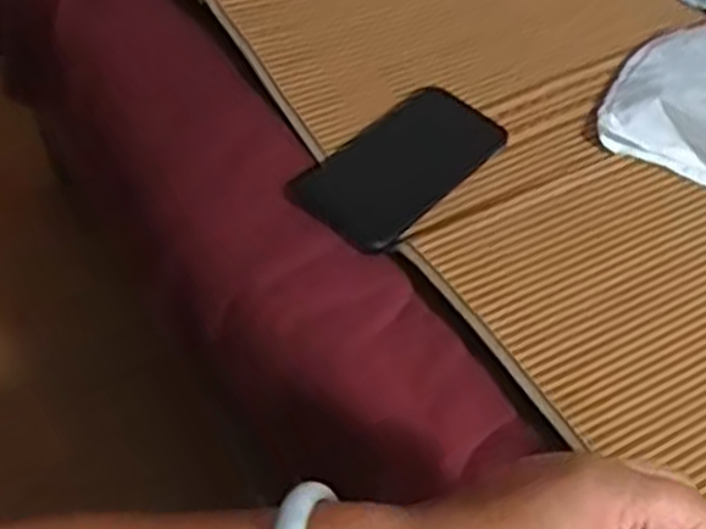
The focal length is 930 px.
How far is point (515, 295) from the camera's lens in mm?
633

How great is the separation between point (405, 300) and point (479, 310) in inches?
1.98

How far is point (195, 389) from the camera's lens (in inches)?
45.13

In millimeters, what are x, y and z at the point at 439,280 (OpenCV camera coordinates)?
(59, 11, 632)

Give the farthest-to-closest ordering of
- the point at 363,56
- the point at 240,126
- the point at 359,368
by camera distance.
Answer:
the point at 363,56 → the point at 240,126 → the point at 359,368

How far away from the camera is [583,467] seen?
36.8 cm

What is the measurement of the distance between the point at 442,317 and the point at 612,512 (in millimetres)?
270

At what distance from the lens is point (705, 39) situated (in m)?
0.758

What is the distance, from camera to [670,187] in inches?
27.43

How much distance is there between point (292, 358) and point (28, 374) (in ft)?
2.087

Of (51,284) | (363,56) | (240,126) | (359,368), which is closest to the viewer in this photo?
(359,368)

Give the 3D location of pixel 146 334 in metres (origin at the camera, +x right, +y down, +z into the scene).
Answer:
(-0.247, 0.084, 1.133)

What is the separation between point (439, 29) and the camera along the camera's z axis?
788mm

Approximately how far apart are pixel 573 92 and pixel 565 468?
17.86 inches

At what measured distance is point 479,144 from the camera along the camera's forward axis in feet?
2.301

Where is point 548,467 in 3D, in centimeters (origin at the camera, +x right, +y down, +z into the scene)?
(8.0, 8.3, 37.8)

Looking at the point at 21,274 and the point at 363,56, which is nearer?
the point at 363,56

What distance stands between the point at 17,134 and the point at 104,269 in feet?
1.030

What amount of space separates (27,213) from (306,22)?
631 millimetres

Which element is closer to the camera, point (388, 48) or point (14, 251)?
point (388, 48)

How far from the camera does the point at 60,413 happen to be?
1.132 metres

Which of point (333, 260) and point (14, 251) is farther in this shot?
point (14, 251)

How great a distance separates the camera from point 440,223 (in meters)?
0.656
